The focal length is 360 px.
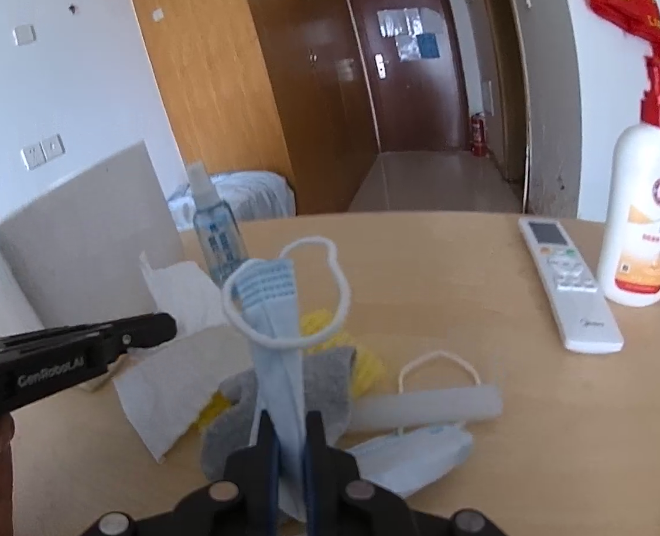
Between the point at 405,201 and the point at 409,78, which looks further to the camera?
the point at 409,78

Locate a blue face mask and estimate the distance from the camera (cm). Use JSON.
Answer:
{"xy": [274, 352], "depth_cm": 10.3}

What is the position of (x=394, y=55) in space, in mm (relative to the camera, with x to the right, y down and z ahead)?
(721, -2250, 3267)

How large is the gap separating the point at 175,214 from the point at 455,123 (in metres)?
3.170

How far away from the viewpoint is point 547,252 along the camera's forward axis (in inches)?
10.68

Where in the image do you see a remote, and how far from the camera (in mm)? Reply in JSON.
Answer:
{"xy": [570, 293], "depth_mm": 222}

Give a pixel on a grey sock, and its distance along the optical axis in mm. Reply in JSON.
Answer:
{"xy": [330, 393], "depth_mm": 161}

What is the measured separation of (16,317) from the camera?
212 mm

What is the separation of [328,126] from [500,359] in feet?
7.171

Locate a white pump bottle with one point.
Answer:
[646,223]

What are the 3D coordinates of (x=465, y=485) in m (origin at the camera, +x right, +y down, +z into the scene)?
(0.069, 0.101, 0.141)

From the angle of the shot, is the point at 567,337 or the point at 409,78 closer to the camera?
the point at 567,337

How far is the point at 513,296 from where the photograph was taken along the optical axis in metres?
0.260

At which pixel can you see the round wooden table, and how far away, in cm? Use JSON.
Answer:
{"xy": [582, 457], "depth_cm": 13.5}

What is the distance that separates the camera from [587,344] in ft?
0.602

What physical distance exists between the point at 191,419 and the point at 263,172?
1.563m

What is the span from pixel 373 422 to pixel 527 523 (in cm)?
9.9

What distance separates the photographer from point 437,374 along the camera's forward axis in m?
0.207

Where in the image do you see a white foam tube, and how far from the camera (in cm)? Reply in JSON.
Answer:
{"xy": [430, 402], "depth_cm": 18.4}

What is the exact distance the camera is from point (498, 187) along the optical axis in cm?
255.0

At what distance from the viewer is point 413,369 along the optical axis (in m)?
0.215

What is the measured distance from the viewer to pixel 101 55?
3.747 feet
